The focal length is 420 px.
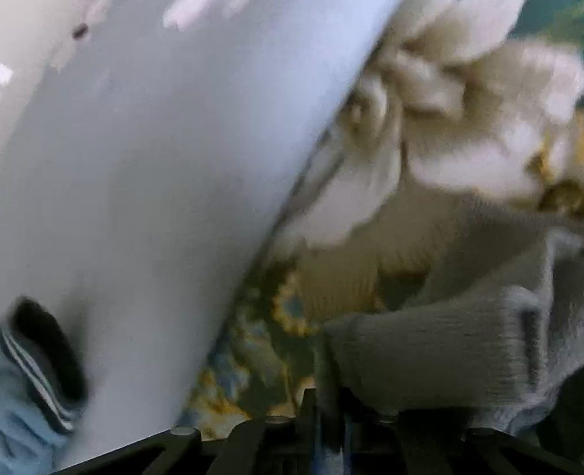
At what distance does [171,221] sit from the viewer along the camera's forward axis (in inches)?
9.33

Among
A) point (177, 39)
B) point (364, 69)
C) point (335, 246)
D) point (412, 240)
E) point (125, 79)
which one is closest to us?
point (412, 240)

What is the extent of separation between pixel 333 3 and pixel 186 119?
0.376 ft

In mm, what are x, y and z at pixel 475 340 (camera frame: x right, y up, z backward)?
(37, -20, -79)

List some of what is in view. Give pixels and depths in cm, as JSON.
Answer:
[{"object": "sheet", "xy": [153, 169], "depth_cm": 26.3}, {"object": "blue striped garment", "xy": [27, 370], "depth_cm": 22.7}]

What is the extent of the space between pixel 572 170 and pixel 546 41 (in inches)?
3.13

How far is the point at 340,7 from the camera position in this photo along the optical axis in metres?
0.23

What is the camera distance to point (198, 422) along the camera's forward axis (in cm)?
24.6

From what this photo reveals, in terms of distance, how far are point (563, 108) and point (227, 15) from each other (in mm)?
229

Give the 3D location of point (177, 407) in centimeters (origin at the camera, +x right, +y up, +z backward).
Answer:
(-7.4, -10.3, -24.4)

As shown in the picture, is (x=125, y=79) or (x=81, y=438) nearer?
(x=81, y=438)

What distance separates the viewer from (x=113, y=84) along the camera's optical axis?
0.39 m

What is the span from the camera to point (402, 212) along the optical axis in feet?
0.67

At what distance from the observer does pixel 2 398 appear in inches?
8.50

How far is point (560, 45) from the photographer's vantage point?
17.3 centimetres

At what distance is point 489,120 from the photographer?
0.619 ft

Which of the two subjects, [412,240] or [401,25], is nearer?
[412,240]

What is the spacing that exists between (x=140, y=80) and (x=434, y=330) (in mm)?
338
